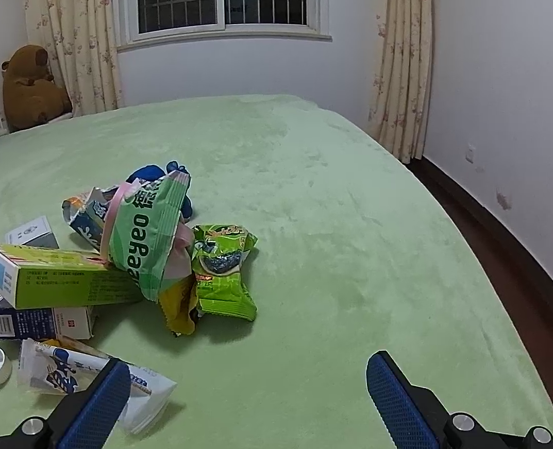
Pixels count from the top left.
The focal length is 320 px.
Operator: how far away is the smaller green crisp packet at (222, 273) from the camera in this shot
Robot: Approximately 24.1 centimetres
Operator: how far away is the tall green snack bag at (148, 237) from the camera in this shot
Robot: Approximately 20.0 centimetres
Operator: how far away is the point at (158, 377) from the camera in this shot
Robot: Approximately 16.9 centimetres
